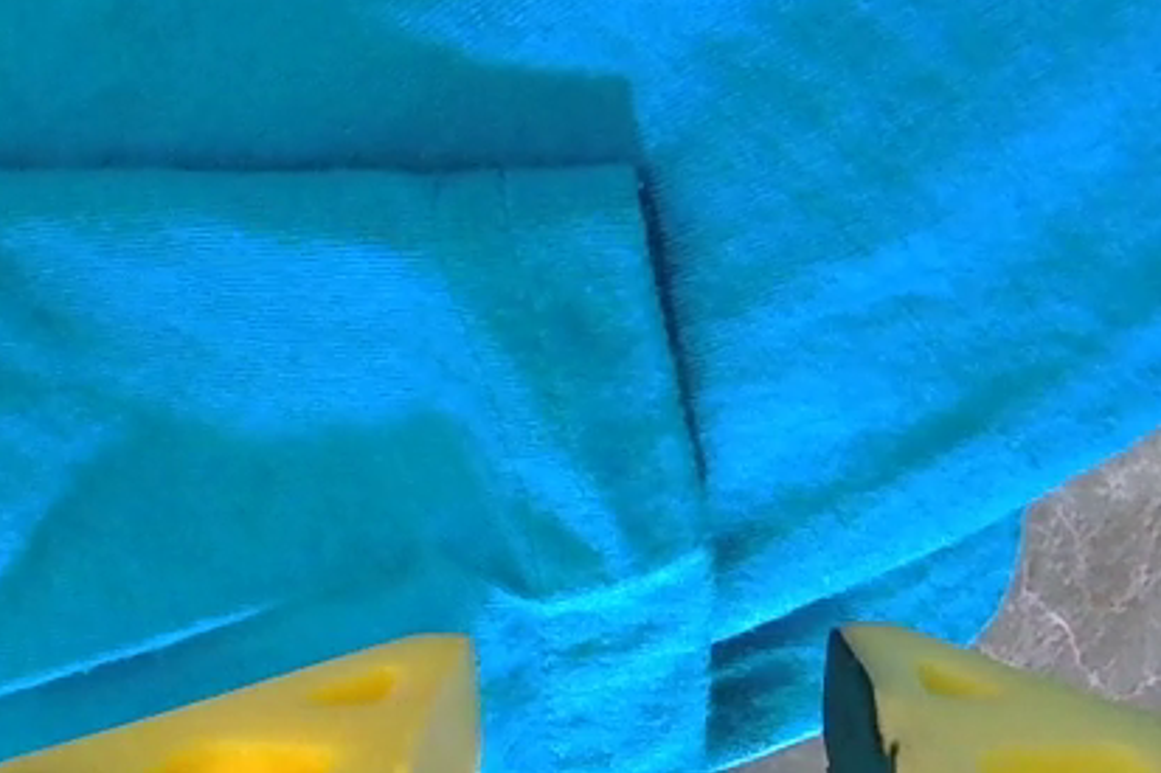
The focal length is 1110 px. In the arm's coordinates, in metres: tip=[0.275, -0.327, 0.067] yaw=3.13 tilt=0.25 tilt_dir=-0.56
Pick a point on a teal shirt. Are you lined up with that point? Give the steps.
Teal shirt: at (867, 21)
Going straight down, the gripper lands at: (688, 535)
Error right in the picture ≈ 0.016 m
Error up in the picture ≈ 0.053 m
Picture right, in the arm's axes = (cos(yaw), sin(yaw)) = (cos(3.13), sin(3.13)) = (-1.000, 0.012)
Picture up, in the arm's axes = (-sin(yaw), cos(yaw)) = (-0.012, -1.000)
Move = error right × picture right + error up × picture up = 0.016 × (-1.000, 0.012) + 0.053 × (-0.012, -1.000) = (-0.017, -0.053) m
New position = tip + move = (0.275, -0.327) + (-0.017, -0.053) = (0.258, -0.380) m
Length of the move = √((-0.017)² + (-0.053)²) = 0.056 m
Lined up (within 0.02 m)? 0.056 ≥ 0.02, so no
